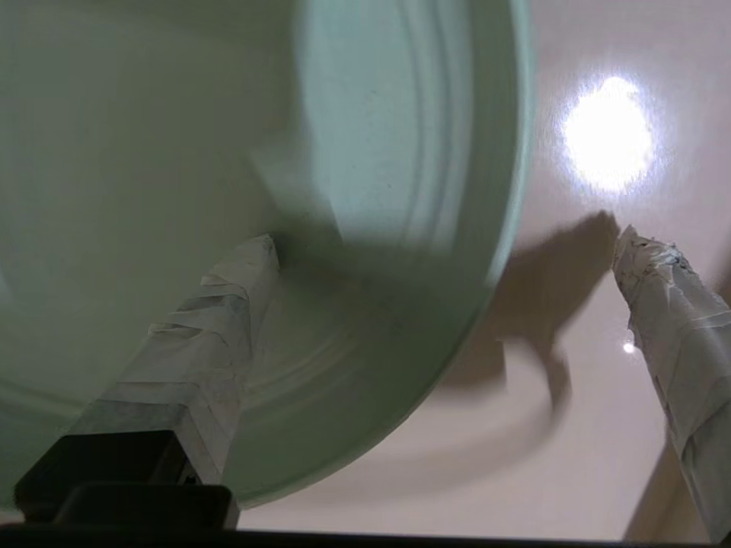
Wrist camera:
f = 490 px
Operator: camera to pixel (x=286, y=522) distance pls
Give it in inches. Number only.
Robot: 6.4
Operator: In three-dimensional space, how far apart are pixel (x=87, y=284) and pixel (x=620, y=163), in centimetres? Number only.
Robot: 14.2
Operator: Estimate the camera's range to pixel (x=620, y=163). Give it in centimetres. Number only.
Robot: 11.4
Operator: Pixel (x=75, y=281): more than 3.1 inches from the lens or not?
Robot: Yes
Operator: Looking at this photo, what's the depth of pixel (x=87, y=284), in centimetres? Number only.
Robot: 13.9
